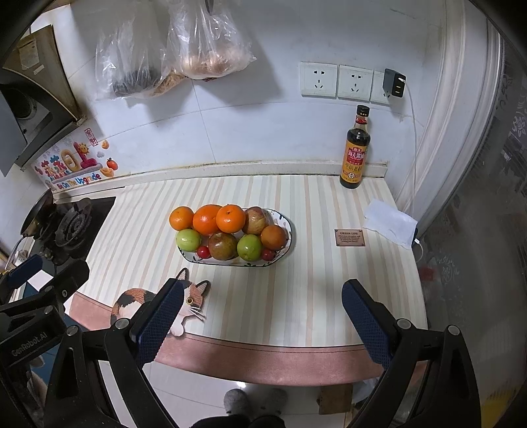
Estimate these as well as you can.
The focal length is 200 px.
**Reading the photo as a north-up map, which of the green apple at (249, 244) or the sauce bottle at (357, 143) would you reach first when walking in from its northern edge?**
The sauce bottle.

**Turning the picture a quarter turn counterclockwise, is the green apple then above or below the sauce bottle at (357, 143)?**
Below.

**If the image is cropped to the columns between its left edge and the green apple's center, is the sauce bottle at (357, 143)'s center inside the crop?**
No.

